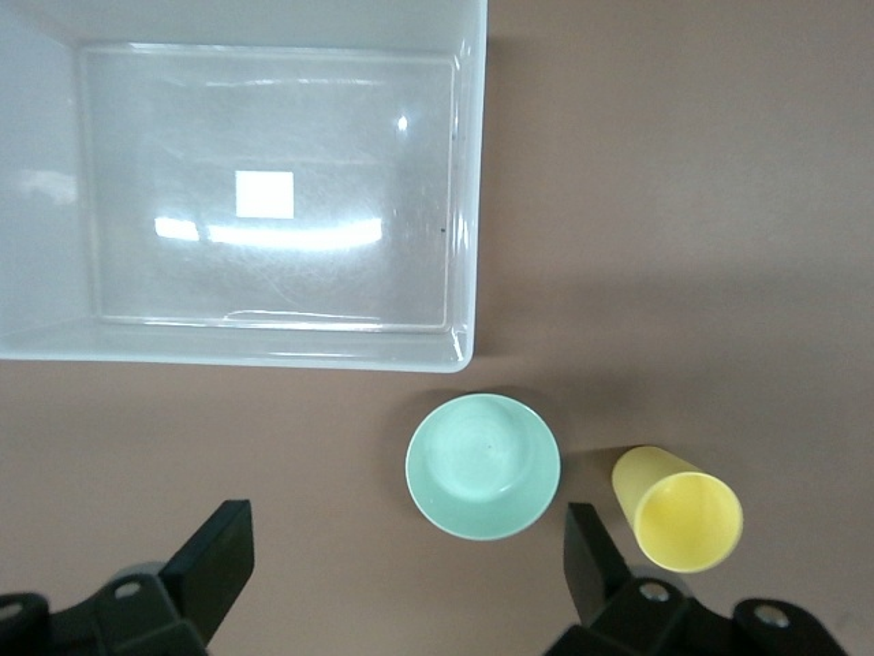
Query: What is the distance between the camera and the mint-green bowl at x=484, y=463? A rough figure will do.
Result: 46cm
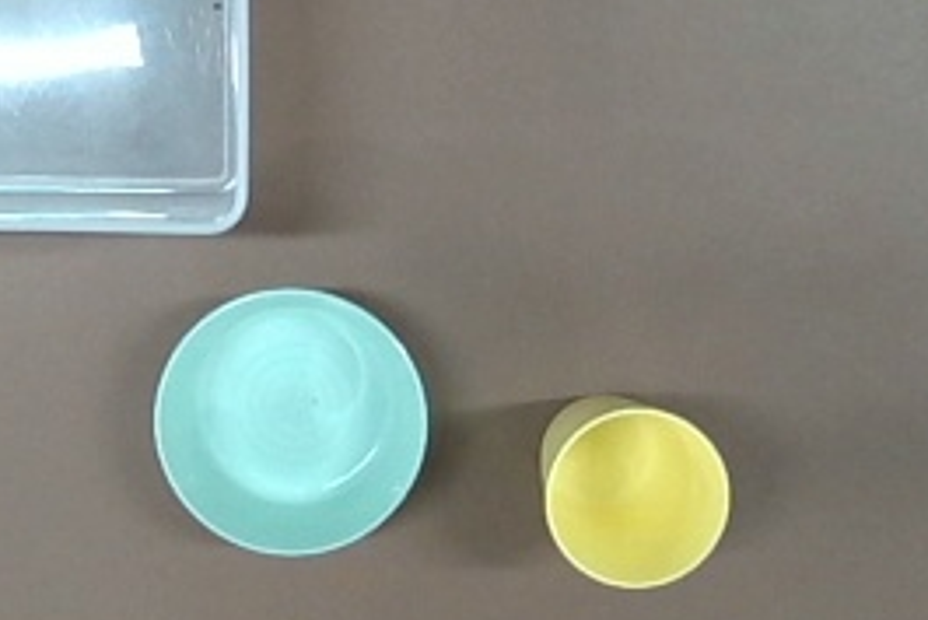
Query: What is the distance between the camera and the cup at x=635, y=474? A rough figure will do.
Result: 62cm
